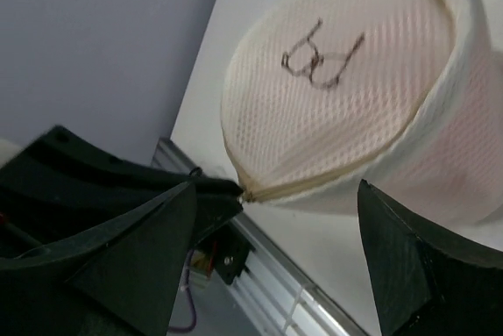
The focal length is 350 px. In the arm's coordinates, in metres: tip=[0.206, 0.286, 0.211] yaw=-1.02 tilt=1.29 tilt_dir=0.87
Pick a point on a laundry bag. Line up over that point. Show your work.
Laundry bag: at (371, 77)
Going straight down, the gripper lands at: (344, 200)
Gap right in the image ≈ 0.025 m
Gap up in the image ≈ 0.060 m
Image right, in the arm's axes = (cos(yaw), sin(yaw)) = (cos(-1.02), sin(-1.02)) = (0.523, -0.852)
Image up, in the arm's axes = (-sin(yaw), cos(yaw)) = (0.852, 0.523)
Move = gap right × image right + gap up × image up = 0.025 × (0.523, -0.852) + 0.060 × (0.852, 0.523) = (0.064, 0.010) m
New position = tip + move = (0.206, 0.286) + (0.064, 0.010) = (0.270, 0.296) m
Length of the move = √(0.064² + 0.010²) = 0.065 m
Lined up before moving (within 0.02 m)? 0.065 ≥ 0.02, so no
